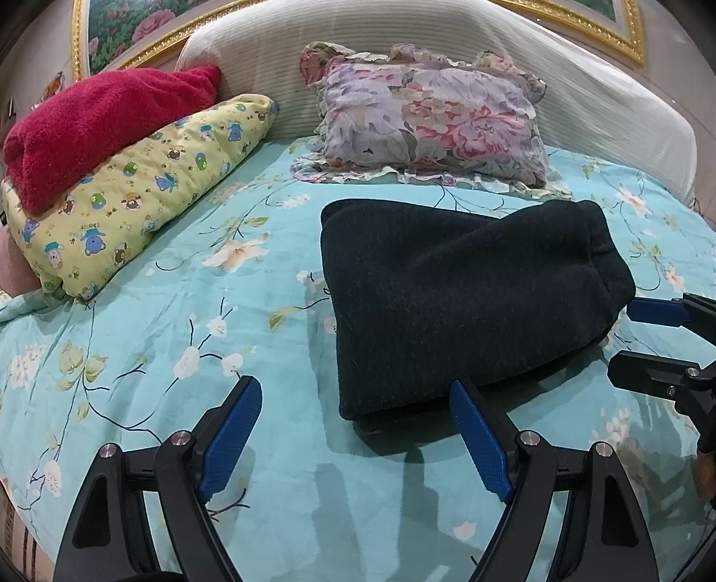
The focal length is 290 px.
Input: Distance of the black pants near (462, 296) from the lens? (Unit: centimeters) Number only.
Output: 15.3
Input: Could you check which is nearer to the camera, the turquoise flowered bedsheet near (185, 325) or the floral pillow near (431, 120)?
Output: turquoise flowered bedsheet
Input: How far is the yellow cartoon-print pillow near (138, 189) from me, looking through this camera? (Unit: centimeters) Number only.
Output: 28.4
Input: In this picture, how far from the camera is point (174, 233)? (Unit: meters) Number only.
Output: 0.328
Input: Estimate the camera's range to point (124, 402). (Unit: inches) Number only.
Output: 5.7
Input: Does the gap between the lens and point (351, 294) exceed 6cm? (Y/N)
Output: Y
